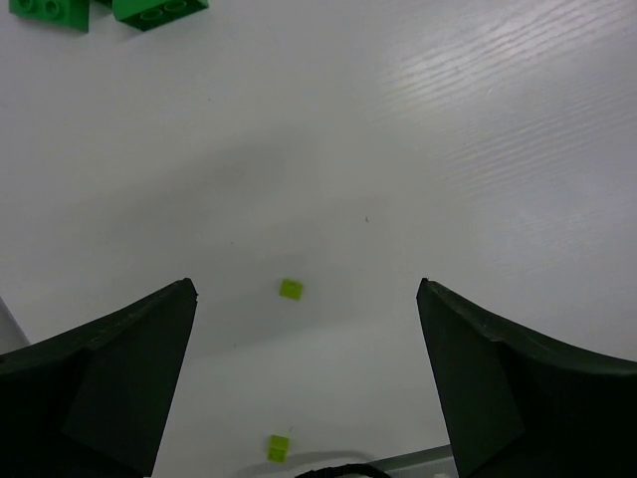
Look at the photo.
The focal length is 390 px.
Please say if the lego at column 144, row 15 is on the left or right of the tool.
(A) left (B) right
(A)
tcp to the lego at column 144, row 15 along the approach axis, how far
(A) 8 centimetres (B) 17 centimetres
(B)
